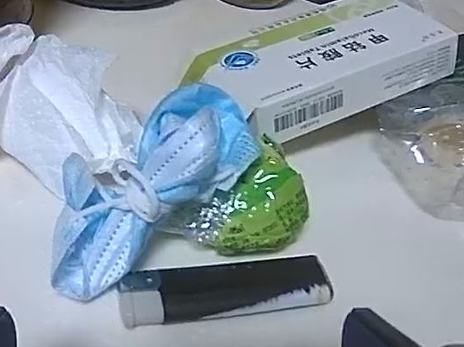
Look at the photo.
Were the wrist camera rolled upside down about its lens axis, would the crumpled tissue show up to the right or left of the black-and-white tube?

right

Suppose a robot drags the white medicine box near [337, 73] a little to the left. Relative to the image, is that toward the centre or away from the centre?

toward the centre

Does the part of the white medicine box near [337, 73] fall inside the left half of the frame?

no

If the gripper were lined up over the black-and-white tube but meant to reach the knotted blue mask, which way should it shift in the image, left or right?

left

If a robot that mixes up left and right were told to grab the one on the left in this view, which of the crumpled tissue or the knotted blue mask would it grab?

the knotted blue mask

